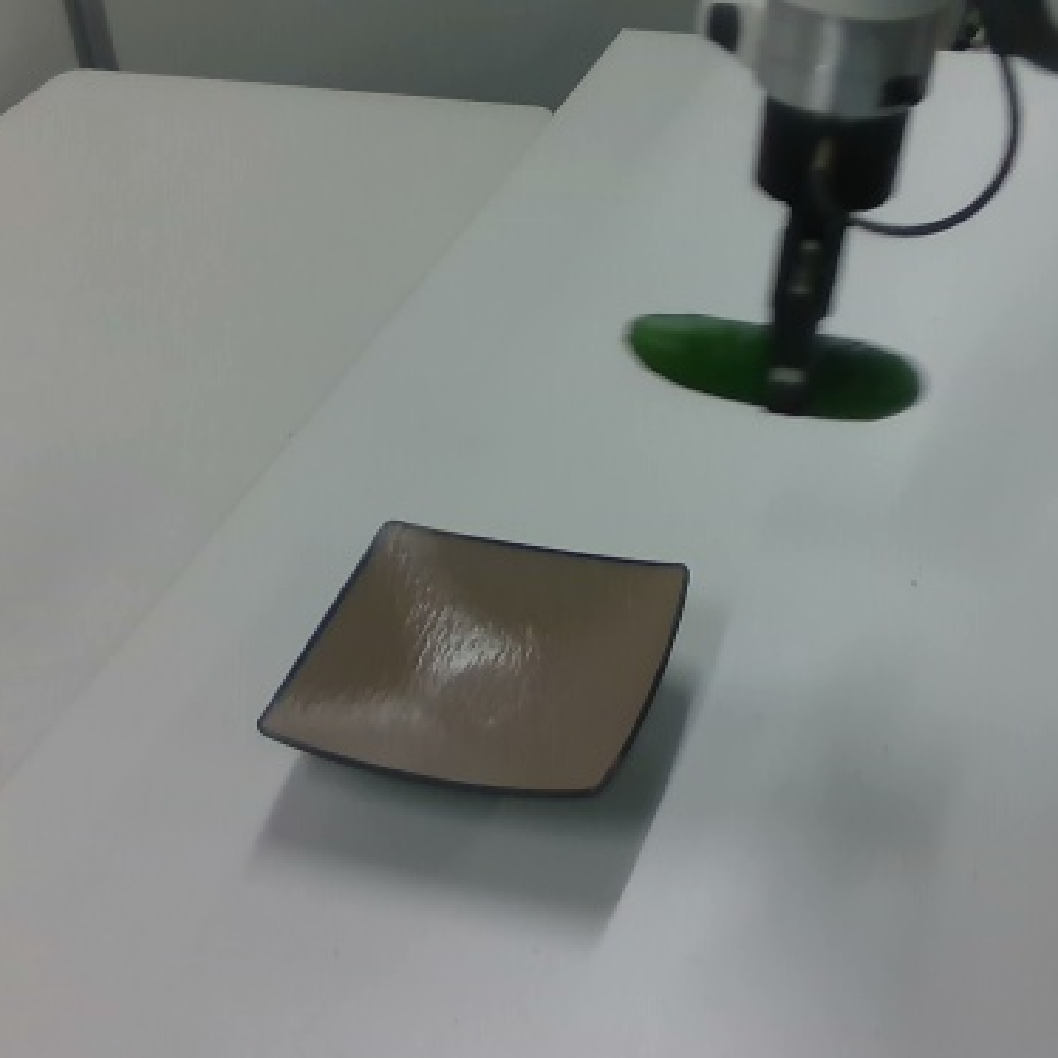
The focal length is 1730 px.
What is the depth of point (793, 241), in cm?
88.4
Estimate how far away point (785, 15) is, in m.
0.83
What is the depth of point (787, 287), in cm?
86.9
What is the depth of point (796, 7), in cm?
82.1
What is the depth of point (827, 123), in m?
0.89
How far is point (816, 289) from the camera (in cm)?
86.7
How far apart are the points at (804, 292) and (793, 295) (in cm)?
0.6
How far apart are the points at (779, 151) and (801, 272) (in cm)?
6.2
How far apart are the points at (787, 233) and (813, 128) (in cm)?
7.0
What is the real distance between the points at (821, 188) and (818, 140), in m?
0.02
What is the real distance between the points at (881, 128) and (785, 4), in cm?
8.1
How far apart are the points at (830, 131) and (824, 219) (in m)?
0.04
